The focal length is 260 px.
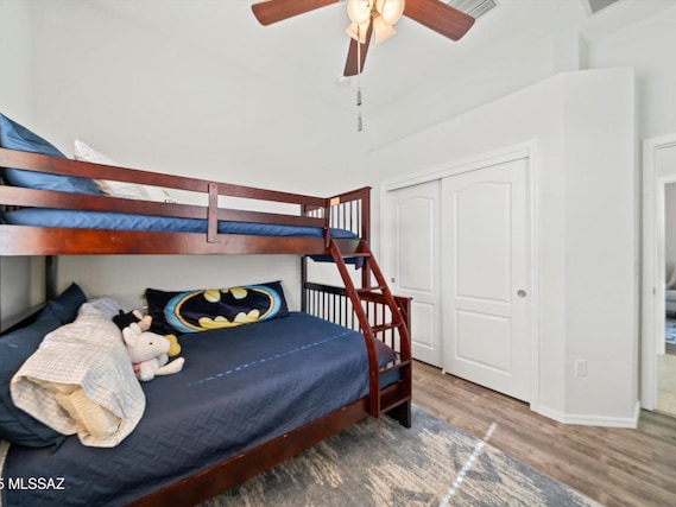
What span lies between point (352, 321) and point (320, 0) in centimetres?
254

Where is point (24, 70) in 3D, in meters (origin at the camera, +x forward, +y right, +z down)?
(1.67, -1.95, -1.14)

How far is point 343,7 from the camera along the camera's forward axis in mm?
1940

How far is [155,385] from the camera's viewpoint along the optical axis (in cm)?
130

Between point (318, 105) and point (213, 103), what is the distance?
1248 millimetres

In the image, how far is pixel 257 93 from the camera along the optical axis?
276 centimetres

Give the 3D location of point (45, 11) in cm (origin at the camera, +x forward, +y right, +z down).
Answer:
(185, -202, -167)

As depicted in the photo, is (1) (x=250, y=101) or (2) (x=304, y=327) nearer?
(2) (x=304, y=327)

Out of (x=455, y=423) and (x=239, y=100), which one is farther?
(x=239, y=100)

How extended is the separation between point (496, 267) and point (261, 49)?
9.46 ft

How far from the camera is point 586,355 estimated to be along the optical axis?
1918mm

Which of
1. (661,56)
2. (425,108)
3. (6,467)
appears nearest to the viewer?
(6,467)

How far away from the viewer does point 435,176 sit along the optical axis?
2728mm

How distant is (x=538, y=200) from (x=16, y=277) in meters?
3.43

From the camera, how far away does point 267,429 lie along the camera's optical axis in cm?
127

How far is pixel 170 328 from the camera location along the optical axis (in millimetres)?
2086

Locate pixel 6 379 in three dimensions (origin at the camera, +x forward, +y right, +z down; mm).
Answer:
(810, -998, 379)

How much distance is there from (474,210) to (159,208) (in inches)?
97.2

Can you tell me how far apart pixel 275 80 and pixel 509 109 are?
2.30m

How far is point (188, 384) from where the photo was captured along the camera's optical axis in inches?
51.2

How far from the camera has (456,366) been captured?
260 cm

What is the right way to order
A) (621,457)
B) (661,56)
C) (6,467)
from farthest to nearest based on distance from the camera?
(661,56) → (621,457) → (6,467)

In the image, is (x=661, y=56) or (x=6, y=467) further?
(x=661, y=56)
